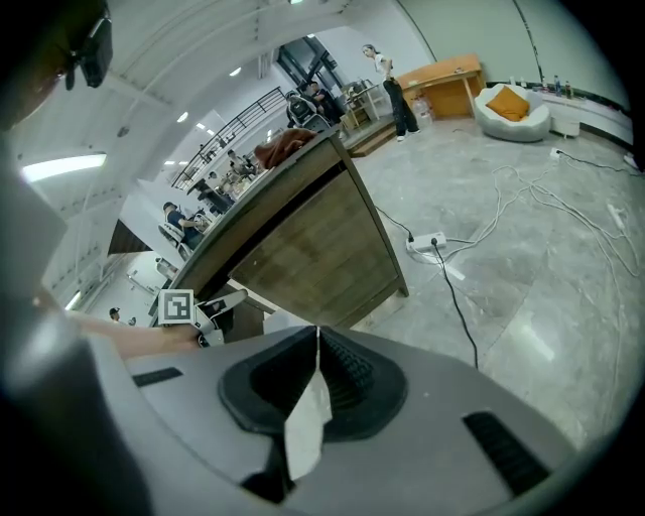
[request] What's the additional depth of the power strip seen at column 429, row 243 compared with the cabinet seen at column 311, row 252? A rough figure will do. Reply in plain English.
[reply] Just about 36 cm.
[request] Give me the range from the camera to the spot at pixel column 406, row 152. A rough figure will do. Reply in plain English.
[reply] About 161 cm.
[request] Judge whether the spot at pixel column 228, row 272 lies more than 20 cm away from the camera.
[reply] Yes
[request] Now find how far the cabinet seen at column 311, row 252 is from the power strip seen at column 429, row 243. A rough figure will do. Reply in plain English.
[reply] I'd say 73 cm.
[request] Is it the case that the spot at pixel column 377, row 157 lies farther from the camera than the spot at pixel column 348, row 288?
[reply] Yes
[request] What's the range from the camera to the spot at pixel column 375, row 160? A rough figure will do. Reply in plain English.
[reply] That's 197 cm.
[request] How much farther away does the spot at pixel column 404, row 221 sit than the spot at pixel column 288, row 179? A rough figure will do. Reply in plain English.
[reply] Close to 72 cm.
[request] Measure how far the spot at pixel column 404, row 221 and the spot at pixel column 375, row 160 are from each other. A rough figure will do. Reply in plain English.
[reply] My estimate is 150 cm.
